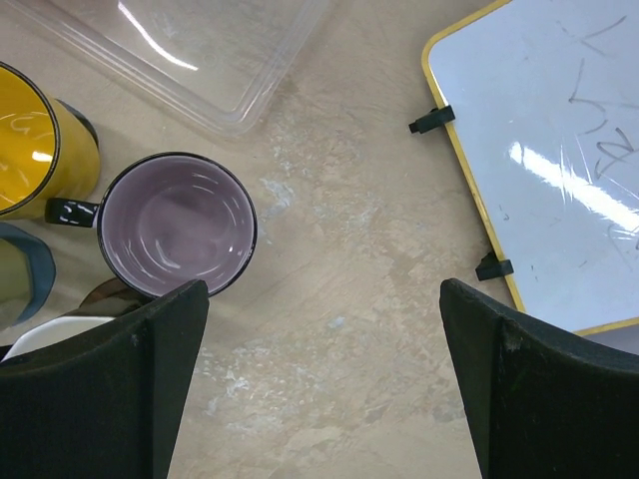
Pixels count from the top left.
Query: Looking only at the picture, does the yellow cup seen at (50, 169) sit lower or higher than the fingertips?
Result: Higher.
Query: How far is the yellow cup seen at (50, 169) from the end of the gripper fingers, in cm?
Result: 17.6 cm.
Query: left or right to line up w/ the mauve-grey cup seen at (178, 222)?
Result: Left.
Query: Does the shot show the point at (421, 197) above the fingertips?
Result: Yes.
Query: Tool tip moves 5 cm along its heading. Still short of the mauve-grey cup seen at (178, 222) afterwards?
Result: Yes.
